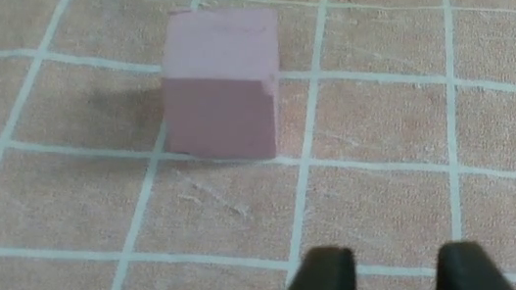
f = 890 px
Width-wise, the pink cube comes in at 1.3 inches.
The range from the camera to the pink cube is 10.2 inches.
